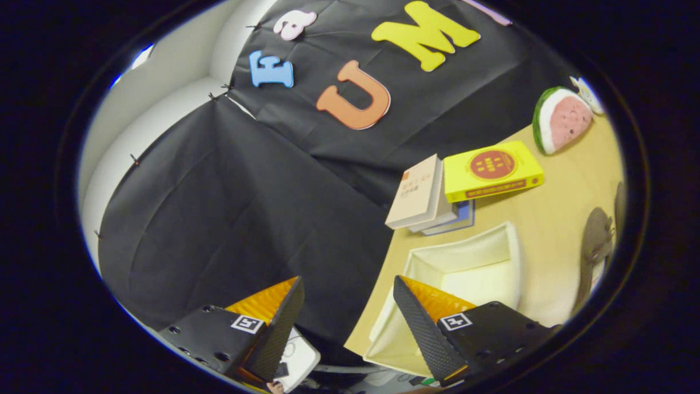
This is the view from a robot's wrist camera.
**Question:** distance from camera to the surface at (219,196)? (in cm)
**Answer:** about 84.0 cm

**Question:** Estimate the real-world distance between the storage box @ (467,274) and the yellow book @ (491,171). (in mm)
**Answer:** about 298 mm

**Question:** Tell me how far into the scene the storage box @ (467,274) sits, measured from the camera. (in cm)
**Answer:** about 30.7 cm

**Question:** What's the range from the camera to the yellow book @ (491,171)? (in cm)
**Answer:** about 36.8 cm

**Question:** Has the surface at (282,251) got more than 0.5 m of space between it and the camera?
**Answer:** yes

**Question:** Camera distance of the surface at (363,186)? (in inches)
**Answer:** about 42.1 in

